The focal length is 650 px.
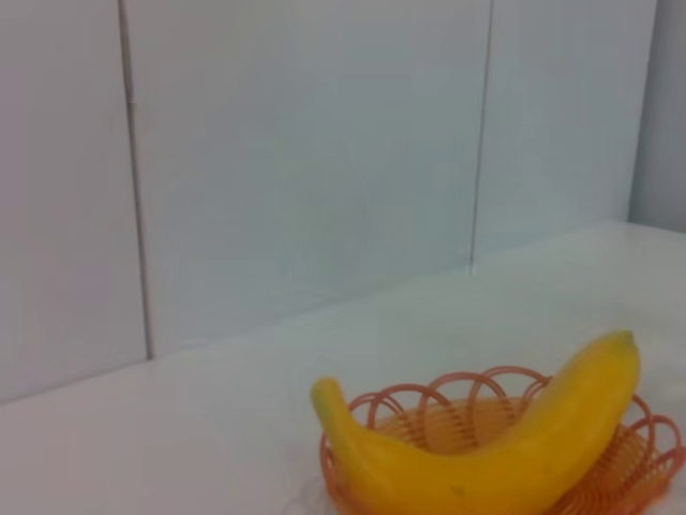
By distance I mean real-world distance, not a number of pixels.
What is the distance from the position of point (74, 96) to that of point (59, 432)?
0.204 metres

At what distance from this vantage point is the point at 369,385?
45.2 centimetres

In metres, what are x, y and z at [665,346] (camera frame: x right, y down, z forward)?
(0.262, 0.068, 0.525)

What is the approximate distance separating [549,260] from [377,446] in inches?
21.28

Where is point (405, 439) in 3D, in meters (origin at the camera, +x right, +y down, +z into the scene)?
(0.035, 0.090, 0.331)

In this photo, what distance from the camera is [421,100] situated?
615 millimetres

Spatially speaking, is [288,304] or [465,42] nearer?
[288,304]

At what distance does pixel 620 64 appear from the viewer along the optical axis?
84.4 centimetres

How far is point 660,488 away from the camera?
0.274m

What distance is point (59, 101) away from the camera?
401mm

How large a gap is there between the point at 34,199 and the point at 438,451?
282mm

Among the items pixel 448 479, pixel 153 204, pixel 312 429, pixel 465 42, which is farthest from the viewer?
pixel 465 42

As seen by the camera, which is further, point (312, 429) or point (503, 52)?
point (503, 52)

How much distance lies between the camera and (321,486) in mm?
346

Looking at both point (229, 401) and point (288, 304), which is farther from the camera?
point (288, 304)

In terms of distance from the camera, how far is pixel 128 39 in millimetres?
419

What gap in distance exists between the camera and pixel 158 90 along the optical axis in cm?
44.1

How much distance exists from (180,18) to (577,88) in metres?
0.529

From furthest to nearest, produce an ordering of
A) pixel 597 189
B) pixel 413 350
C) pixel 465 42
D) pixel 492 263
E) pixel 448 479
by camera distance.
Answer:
pixel 597 189 → pixel 492 263 → pixel 465 42 → pixel 413 350 → pixel 448 479

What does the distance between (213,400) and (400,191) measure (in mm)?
290

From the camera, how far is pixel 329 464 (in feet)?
0.918

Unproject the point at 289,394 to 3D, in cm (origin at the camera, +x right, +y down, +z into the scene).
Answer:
(-3.1, 9.0, 43.9)

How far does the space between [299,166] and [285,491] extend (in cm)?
27.8
